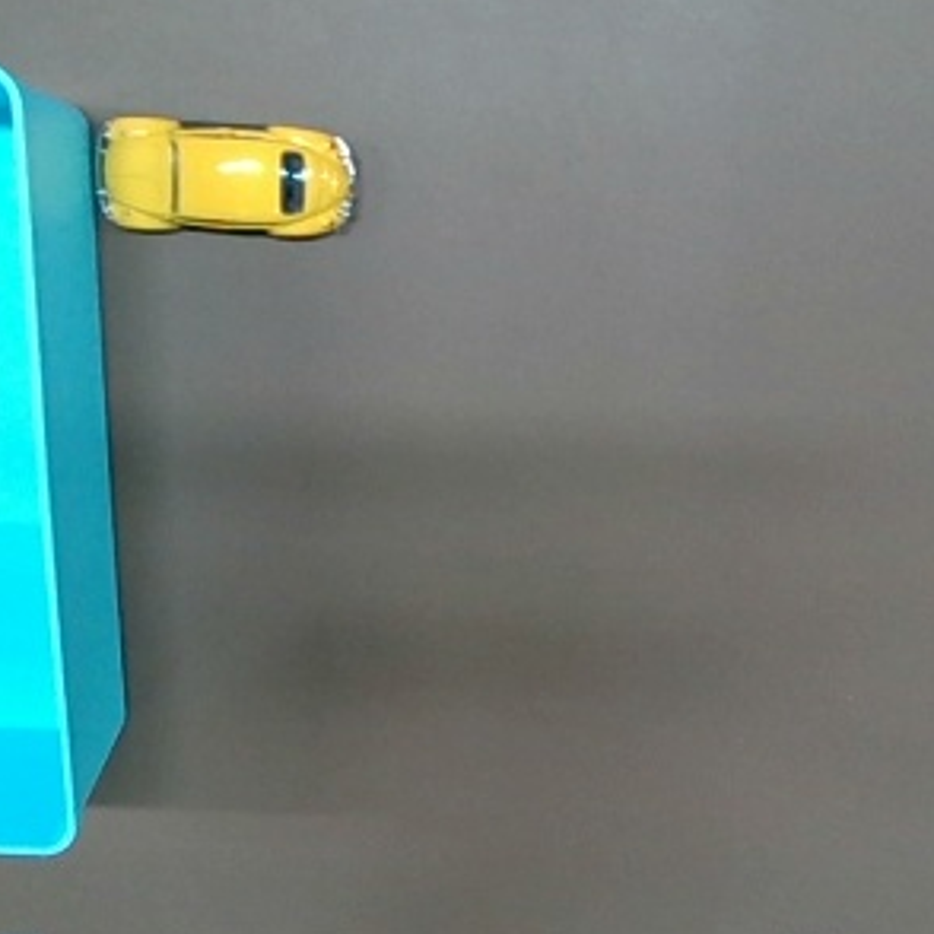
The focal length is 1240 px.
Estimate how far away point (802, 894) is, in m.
0.641
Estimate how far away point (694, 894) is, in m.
0.642
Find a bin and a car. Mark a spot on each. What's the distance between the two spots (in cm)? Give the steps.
Bin: pixel (81, 459), depth ≈ 53.2 cm
Car: pixel (227, 176), depth ≈ 51.8 cm
Difference across the image ≈ 13.6 cm
Depth difference = 53.2 - 51.8 = 1.4 cm
Total distance = sqrt(difference across the image^2 + depth difference^2) = sqrt(13.6^2 + 1.4^2) = 13.7 cm
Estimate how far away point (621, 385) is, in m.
0.570
